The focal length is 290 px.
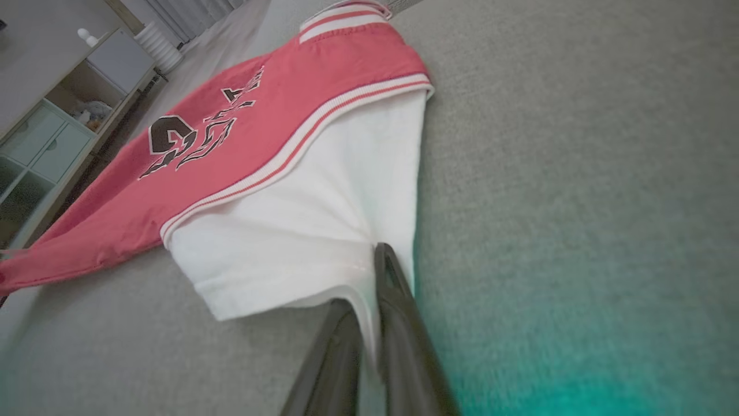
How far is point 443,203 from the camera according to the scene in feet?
0.349

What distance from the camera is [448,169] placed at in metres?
0.113

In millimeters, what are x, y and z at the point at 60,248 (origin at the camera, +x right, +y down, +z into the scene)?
(-232, 12, 204)

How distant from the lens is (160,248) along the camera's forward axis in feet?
0.606

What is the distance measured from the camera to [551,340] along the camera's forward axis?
2.91 inches

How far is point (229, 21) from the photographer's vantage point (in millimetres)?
2622

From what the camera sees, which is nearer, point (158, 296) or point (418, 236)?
point (418, 236)

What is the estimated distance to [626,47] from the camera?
4.21 inches

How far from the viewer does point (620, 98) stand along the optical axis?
0.319ft

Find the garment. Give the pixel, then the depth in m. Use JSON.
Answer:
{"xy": [277, 144], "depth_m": 0.161}

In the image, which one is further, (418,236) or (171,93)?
(171,93)

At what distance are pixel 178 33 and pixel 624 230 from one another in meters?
4.239

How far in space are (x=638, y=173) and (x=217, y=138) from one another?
235 millimetres

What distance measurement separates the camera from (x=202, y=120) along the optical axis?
0.803ft

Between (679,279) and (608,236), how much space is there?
19 millimetres

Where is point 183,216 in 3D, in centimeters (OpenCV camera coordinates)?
(-10.5, -0.8, 15.9)

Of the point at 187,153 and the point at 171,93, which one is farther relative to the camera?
the point at 171,93

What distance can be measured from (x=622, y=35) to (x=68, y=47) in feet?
10.840
